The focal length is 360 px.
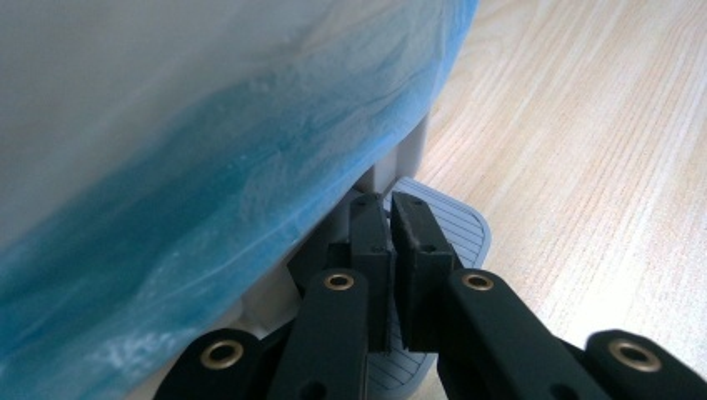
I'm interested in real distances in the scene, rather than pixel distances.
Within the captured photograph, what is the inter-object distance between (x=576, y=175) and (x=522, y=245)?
0.133 feet

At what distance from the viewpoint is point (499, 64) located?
186mm

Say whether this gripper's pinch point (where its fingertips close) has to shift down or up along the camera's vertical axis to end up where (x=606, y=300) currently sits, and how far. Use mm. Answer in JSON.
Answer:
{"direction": "down", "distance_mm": 23}

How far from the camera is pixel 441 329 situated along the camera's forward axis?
72mm

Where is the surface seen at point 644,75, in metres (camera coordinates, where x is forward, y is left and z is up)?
(0.170, -0.138, 0.059)

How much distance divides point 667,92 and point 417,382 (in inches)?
6.82

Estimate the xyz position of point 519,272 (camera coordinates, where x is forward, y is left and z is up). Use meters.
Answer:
(0.118, -0.054, -0.024)

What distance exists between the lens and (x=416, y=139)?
0.120 m

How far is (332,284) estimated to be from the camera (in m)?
0.067

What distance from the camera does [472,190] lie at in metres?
0.140

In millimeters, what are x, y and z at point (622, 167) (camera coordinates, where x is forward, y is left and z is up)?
(140, -105, 13)

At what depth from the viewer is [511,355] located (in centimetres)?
4.8

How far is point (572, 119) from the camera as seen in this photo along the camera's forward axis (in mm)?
158

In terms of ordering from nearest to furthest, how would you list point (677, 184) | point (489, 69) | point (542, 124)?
1. point (677, 184)
2. point (542, 124)
3. point (489, 69)

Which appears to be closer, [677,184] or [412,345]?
[412,345]

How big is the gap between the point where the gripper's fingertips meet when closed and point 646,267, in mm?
85

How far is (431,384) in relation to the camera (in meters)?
0.090

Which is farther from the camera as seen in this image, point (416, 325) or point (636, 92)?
point (636, 92)

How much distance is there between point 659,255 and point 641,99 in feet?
0.271

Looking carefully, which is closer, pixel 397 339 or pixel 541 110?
pixel 397 339

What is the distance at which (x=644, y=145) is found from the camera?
0.145 meters

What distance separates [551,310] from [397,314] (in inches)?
2.29

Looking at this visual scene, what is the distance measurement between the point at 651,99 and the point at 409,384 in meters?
0.166

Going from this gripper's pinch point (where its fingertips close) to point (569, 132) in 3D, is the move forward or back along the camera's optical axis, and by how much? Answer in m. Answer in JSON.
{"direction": "forward", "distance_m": 0.039}

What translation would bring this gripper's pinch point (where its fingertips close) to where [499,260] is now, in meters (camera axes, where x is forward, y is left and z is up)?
(0.008, -0.039, -0.013)

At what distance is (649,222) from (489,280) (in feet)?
0.320

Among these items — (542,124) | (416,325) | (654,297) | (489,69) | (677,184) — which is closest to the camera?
(416,325)
